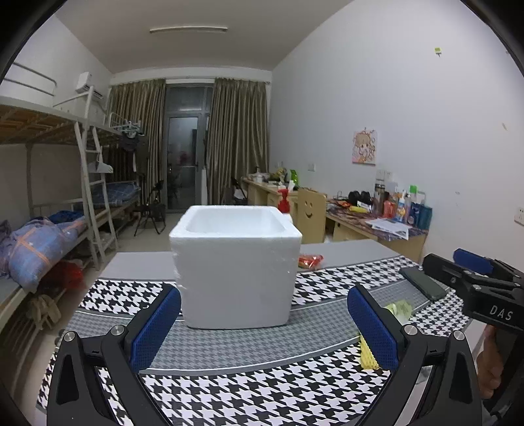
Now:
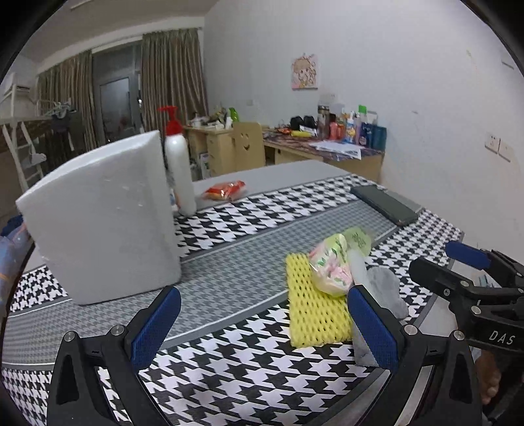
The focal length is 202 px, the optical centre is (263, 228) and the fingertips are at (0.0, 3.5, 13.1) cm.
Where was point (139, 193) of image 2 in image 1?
[290, 264]
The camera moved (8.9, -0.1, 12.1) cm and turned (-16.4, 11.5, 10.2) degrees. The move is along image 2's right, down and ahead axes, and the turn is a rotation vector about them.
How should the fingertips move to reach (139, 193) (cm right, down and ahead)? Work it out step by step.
Match in image 1: (290, 264)
Lens distortion: too large to triangulate
Depth by eye ≈ 14.5 cm
Right of the camera ≈ -10.4 cm
Down from the camera ≈ -2.9 cm
From the fingertips = (right, down, depth) - fingertips = (-10.4, -2.9, 14.5) - (0.0, 3.5, 13.1) = (-10.4, -6.4, 1.4) cm
Between the fingers? no
